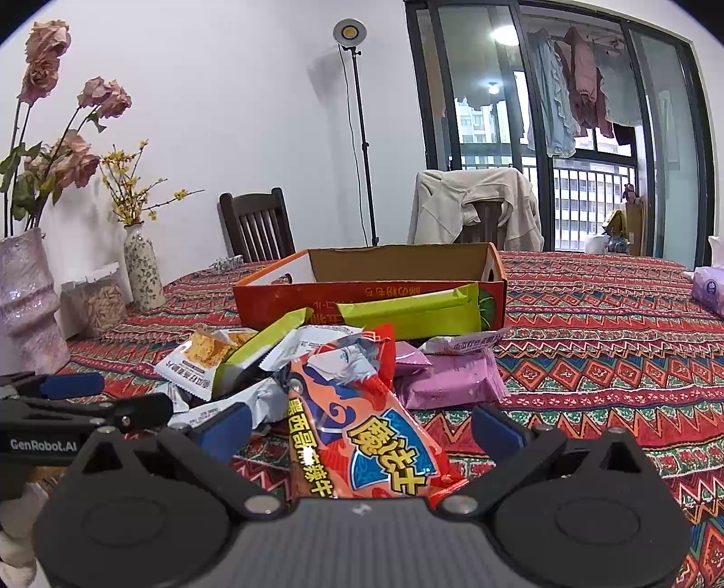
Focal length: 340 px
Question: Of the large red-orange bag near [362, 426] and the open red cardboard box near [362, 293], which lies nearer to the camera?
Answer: large red-orange bag

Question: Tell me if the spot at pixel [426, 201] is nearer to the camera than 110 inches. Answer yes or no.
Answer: yes

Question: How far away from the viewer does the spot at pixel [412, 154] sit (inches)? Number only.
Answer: 73.5

